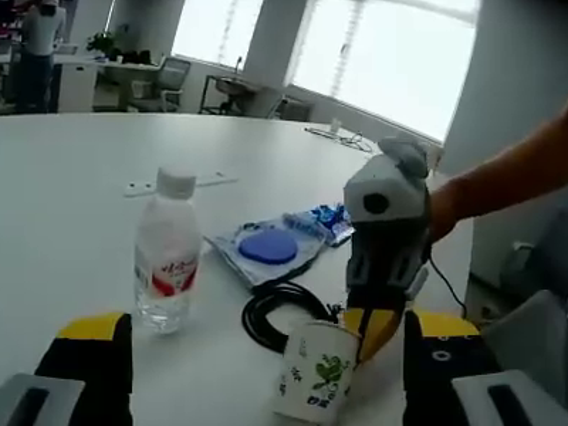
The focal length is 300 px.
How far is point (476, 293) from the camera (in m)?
1.88
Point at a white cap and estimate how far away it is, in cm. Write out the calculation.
Position in the image: (172, 183)
Edge pixels: (157, 180), (193, 189)
Size in pixels = √((193 - 157)² + (189 - 180)²) = 37 px
Real size ≈ 3.0 cm
Distance = focal length × real size / size in pixels = 300 × 3.0 / 37 = 24.3 cm
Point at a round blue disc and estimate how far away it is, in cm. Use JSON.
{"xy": [274, 247], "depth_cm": 47.7}
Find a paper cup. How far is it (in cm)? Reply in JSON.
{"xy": [321, 350], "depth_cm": 19.9}
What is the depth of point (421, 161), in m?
0.24
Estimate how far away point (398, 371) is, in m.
0.29
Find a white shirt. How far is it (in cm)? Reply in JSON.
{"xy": [43, 30], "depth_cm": 173.2}
